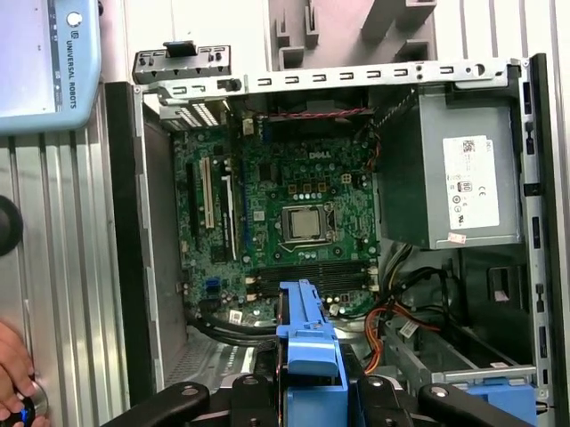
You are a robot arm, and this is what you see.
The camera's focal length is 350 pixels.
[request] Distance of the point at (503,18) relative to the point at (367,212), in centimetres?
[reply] approximately 31.5 cm
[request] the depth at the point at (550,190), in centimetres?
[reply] approximately 28.3 cm
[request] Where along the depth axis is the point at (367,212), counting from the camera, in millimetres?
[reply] approximately 437 mm
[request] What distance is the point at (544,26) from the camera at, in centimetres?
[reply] approximately 45.7 cm
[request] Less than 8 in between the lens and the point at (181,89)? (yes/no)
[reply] no
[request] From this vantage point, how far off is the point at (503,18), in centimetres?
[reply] approximately 45.6 cm
